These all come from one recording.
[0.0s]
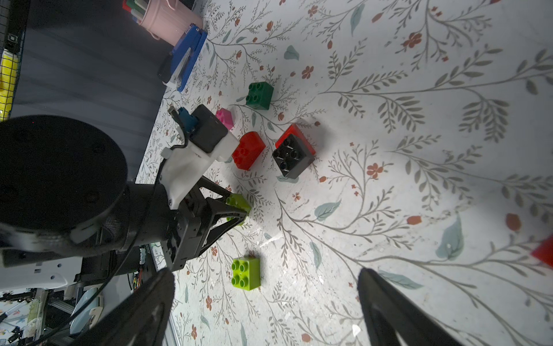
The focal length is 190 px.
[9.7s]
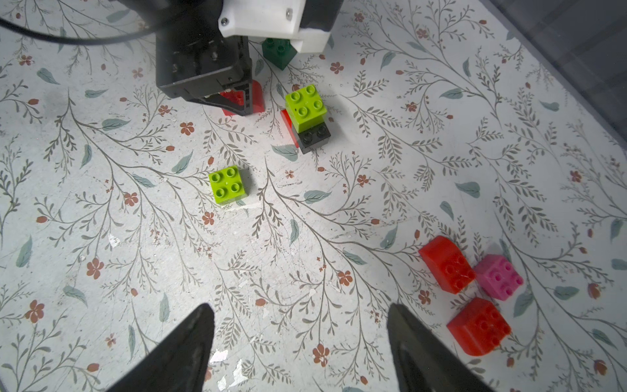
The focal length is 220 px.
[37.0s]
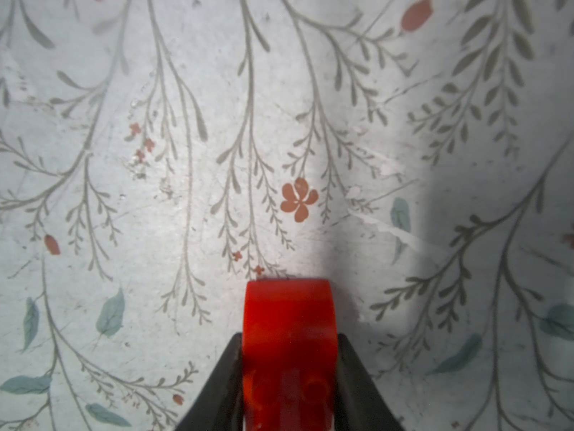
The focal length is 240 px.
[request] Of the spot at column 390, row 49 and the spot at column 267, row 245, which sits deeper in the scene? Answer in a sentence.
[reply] From the camera's viewpoint, the farther of the spot at column 390, row 49 and the spot at column 267, row 245 is the spot at column 267, row 245.
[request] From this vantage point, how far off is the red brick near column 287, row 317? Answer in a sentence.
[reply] From the look of it, the red brick near column 287, row 317 is 8.1 centimetres from the camera.
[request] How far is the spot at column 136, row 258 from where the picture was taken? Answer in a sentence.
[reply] The spot at column 136, row 258 sits 10.0 centimetres from the camera.
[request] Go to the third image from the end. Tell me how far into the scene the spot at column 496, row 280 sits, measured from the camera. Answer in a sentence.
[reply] The distance from the camera to the spot at column 496, row 280 is 12.4 centimetres.
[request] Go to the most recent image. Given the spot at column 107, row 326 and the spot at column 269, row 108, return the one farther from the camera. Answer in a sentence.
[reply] Comparing how far the spot at column 107, row 326 and the spot at column 269, row 108 are from the camera, the farther is the spot at column 107, row 326.
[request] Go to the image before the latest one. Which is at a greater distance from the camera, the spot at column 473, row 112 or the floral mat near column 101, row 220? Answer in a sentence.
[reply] Comparing how far the spot at column 473, row 112 and the floral mat near column 101, row 220 are from the camera, the farther is the spot at column 473, row 112.
